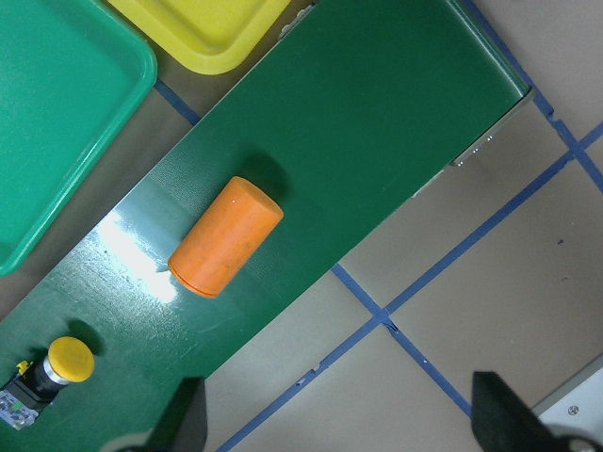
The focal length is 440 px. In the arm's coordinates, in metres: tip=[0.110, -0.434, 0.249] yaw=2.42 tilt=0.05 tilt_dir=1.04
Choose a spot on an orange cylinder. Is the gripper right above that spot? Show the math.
Orange cylinder: pixel (241, 217)
Where the gripper would land: (316, 261)
Gap right in the picture ≈ -0.053 m
Gap up in the picture ≈ 0.040 m
Picture right, in the arm's axes = (cos(yaw), sin(yaw)) = (cos(2.42), sin(2.42)) = (-0.751, 0.661)
Picture up, in the arm's axes = (-sin(yaw), cos(yaw)) = (-0.661, -0.751)
Move = gap right × picture right + gap up × picture up = -0.053 × (-0.751, 0.661) + 0.040 × (-0.661, -0.751) = (0.013, -0.065) m
New position = tip + move = (0.110, -0.434) + (0.013, -0.065) = (0.123, -0.499) m
Distance to move = √(0.013² + (-0.065)²) = 0.066 m
Lined up (within 0.02 m)? 0.066 ≥ 0.02, so no
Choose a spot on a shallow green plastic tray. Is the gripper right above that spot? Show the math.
Shallow green plastic tray: pixel (78, 71)
Where the gripper would land: (316, 261)
Gap right in the picture ≈ -0.196 m
Gap up in the picture ≈ 0.158 m
Picture right, in the arm's axes = (cos(yaw), sin(yaw)) = (cos(2.42), sin(2.42)) = (-0.751, 0.661)
Picture up, in the arm's axes = (-sin(yaw), cos(yaw)) = (-0.661, -0.751)
Move = gap right × picture right + gap up × picture up = -0.196 × (-0.751, 0.661) + 0.158 × (-0.661, -0.751) = (0.043, -0.248) m
New position = tip + move = (0.110, -0.434) + (0.043, -0.248) = (0.153, -0.682) m
Distance to move = √(0.043² + (-0.248)²) = 0.252 m
Lined up (within 0.02 m)? 0.252 ≥ 0.02, so no
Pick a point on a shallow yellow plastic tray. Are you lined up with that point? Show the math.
Shallow yellow plastic tray: pixel (210, 35)
Where the gripper would land: (316, 261)
Gap right in the picture ≈ -0.083 m
Gap up in the picture ≈ 0.184 m
Picture right, in the arm's axes = (cos(yaw), sin(yaw)) = (cos(2.42), sin(2.42)) = (-0.751, 0.661)
Picture up, in the arm's axes = (-sin(yaw), cos(yaw)) = (-0.661, -0.751)
Move = gap right × picture right + gap up × picture up = -0.083 × (-0.751, 0.661) + 0.184 × (-0.661, -0.751) = (-0.059, -0.193) m
New position = tip + move = (0.110, -0.434) + (-0.059, -0.193) = (0.051, -0.627) m
Distance to move = √((-0.059)² + (-0.193)²) = 0.202 m
Lined up (within 0.02 m)? 0.202 ≥ 0.02, so no
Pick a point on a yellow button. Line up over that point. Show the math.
Yellow button: pixel (70, 355)
Where the gripper would land: (316, 261)
Gap right in the picture ≈ -0.198 m
Gap up in the picture ≈ -0.070 m
Picture right, in the arm's axes = (cos(yaw), sin(yaw)) = (cos(2.42), sin(2.42)) = (-0.751, 0.661)
Picture up, in the arm's axes = (-sin(yaw), cos(yaw)) = (-0.661, -0.751)
Move = gap right × picture right + gap up × picture up = -0.198 × (-0.751, 0.661) + (-0.070) × (-0.661, -0.751) = (0.195, -0.078) m
New position = tip + move = (0.110, -0.434) + (0.195, -0.078) = (0.305, -0.512) m
Distance to move = √(0.195² + (-0.078)²) = 0.210 m
Lined up before moving (within 0.02 m)? 0.210 ≥ 0.02, so no
